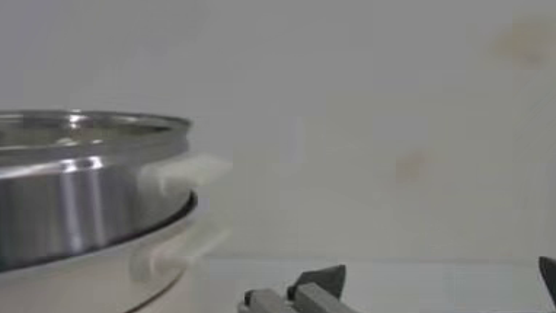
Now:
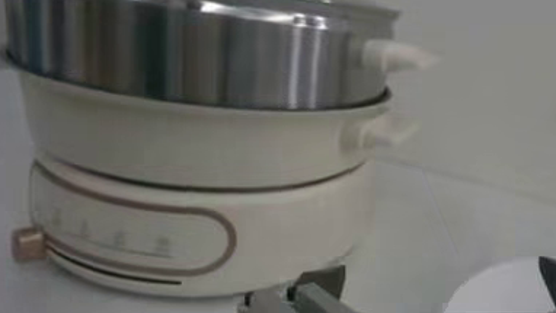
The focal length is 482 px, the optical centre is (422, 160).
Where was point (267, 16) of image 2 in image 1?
[29, 171]
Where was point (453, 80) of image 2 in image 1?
[296, 167]
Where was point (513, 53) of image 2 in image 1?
[347, 132]
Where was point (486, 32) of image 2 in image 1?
[319, 117]
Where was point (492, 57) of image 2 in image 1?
[329, 139]
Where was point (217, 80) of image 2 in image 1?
out of view
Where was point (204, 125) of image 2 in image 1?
out of view
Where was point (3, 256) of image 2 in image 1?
out of view
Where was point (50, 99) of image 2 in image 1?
out of view
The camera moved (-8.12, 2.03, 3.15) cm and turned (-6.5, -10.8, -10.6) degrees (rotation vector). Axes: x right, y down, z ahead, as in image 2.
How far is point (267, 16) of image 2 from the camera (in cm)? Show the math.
Same point in image 1: (29, 171)
Lens distortion: too large to triangulate
Depth ≈ 28.9 cm
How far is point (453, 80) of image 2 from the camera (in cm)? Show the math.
Same point in image 1: (296, 167)
Lens distortion: small
Corrected for the turn = (296, 167) rotated by (6.5, 10.8, 10.6) degrees = (394, 98)
Parallax in x = 394 - 453 = -59 px
Pixels from centre = 394 - 422 = -28 px
Depth = (focal length · move right - pixels from centre · move ahead) / parallax = (482 · (-8.12) - (-28) · 3.15) / (-59) = (-3913.84 - (-88.2)) / (-59) = -3825.64 / (-59) = 64.8 cm
